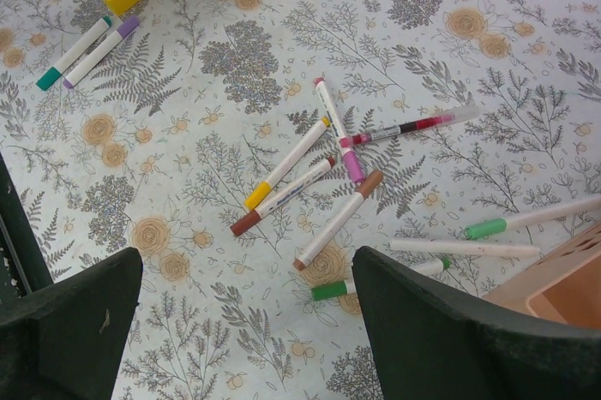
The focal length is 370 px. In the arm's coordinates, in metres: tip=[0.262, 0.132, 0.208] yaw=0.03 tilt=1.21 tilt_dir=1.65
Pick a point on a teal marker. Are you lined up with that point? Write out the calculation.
Teal marker: pixel (591, 201)
Going straight down, the gripper lands at: (278, 301)
Error right in the image ≈ 0.281 m
Error up in the image ≈ 0.080 m
Image right, in the arm's axes = (cos(yaw), sin(yaw)) = (cos(0.03), sin(0.03)) = (1.000, 0.030)
Image up, in the arm's axes = (-sin(yaw), cos(yaw)) = (-0.030, 1.000)
Move = error right · image right + error up · image up = 0.281 · (1.000, 0.030) + 0.080 · (-0.030, 1.000) = (0.279, 0.088) m
Goal = tip + move = (0.262, 0.132) + (0.279, 0.088) = (0.541, 0.220) m
Length of the move = √(0.279² + 0.088²) = 0.293 m
Lined up (within 0.02 m)? 0.293 ≥ 0.02, so no
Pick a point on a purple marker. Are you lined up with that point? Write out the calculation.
Purple marker: pixel (128, 26)
Going straight down, the gripper lands at: (278, 301)
Error right in the image ≈ -0.175 m
Error up in the image ≈ 0.335 m
Image right, in the arm's axes = (cos(yaw), sin(yaw)) = (cos(0.03), sin(0.03)) = (1.000, 0.030)
Image up, in the arm's axes = (-sin(yaw), cos(yaw)) = (-0.030, 1.000)
Move = error right · image right + error up · image up = -0.175 · (1.000, 0.030) + 0.335 · (-0.030, 1.000) = (-0.185, 0.330) m
Goal = tip + move = (0.262, 0.132) + (-0.185, 0.330) = (0.077, 0.462) m
Length of the move = √((-0.185)² + 0.330²) = 0.378 m
Lined up (within 0.02 m)? 0.378 ≥ 0.02, so no
